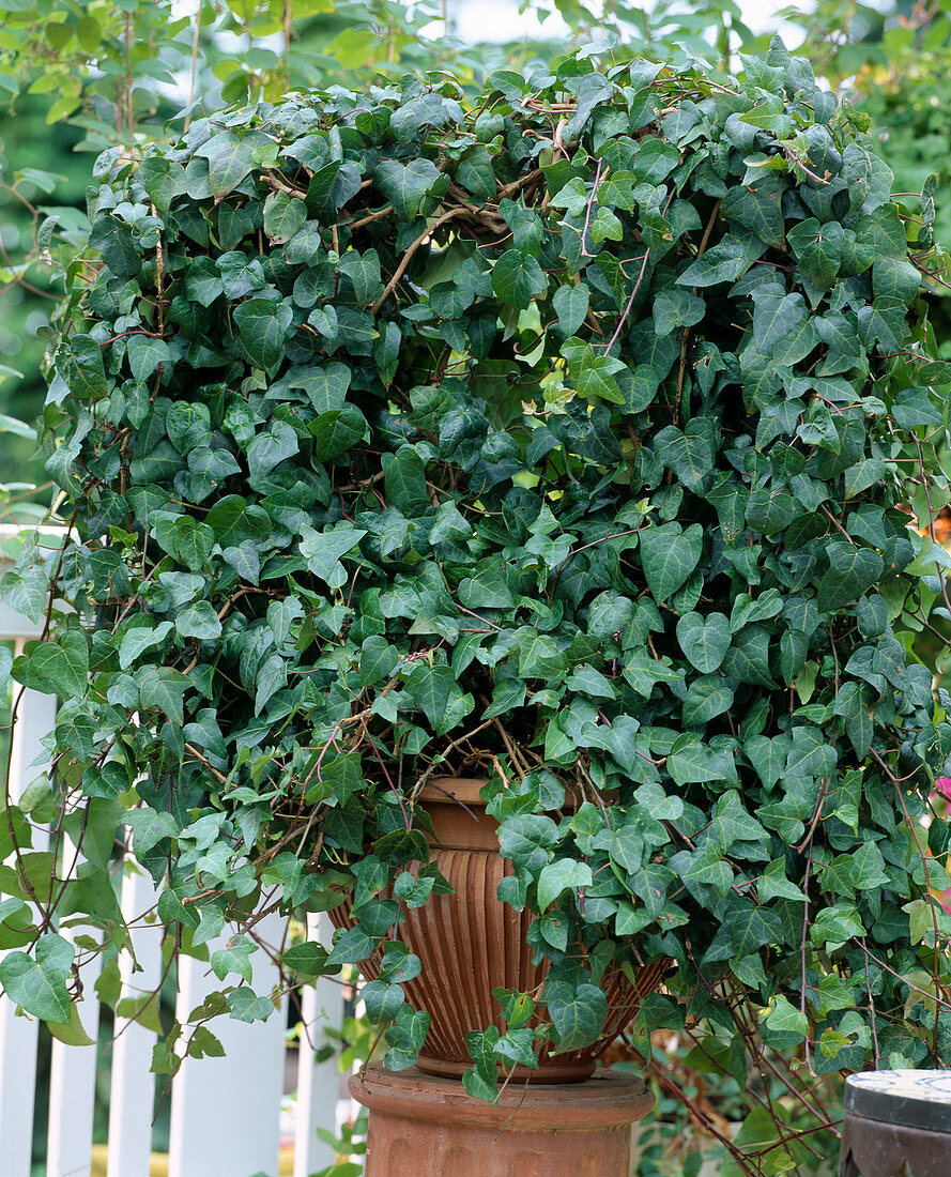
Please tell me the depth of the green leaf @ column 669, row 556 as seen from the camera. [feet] 5 ft
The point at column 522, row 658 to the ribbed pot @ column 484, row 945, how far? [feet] 1 ft
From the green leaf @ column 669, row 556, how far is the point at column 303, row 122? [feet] 2 ft
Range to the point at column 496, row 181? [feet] 5 ft
